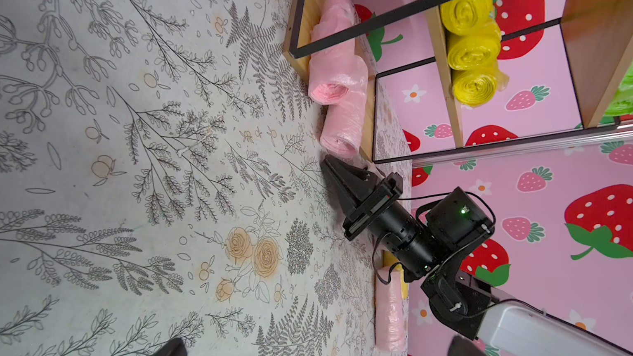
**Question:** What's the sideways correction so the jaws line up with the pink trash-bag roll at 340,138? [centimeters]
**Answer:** right by 2.3

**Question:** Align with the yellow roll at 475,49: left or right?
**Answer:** right

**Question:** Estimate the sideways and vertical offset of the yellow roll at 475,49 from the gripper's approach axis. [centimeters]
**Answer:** right by 16.7 / up by 8.0

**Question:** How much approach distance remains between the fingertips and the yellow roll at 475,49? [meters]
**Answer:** 0.274

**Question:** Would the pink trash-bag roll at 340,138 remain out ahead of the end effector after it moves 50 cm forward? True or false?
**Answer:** false

